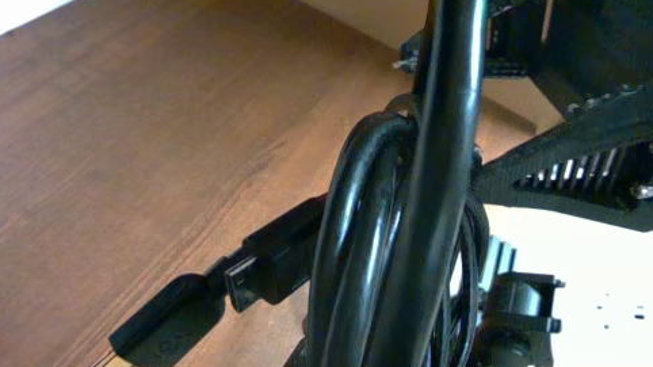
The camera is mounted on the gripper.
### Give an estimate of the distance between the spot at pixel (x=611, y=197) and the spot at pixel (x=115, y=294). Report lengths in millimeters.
Just about 469 mm.

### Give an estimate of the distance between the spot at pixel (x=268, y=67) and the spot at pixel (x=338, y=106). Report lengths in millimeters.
Just about 138 mm.

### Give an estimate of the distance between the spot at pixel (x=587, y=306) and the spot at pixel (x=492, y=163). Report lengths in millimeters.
Just about 298 mm.

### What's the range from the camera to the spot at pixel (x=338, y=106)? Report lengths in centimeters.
Maybe 75.0 cm.

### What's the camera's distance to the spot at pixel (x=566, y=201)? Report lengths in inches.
About 6.3 in.

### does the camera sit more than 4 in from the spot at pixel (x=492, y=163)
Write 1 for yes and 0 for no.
1

